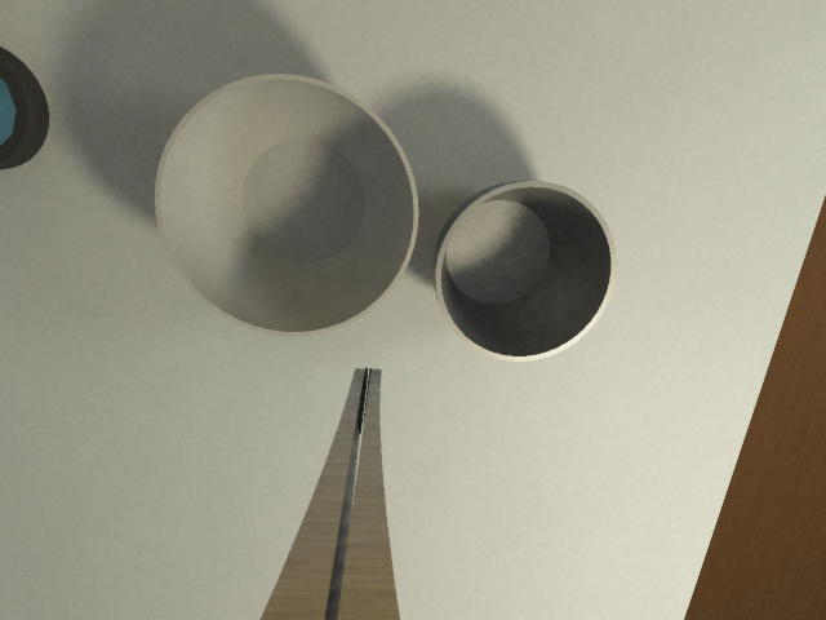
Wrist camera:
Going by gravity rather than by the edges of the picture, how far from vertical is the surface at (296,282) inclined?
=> 34 deg
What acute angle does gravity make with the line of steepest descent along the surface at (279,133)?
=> 40 deg
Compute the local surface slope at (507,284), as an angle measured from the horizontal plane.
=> 0 deg
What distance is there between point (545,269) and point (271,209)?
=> 23.5 centimetres
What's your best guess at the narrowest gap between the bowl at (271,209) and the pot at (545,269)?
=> 1.8 centimetres
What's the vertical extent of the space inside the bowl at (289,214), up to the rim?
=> 8.3 centimetres
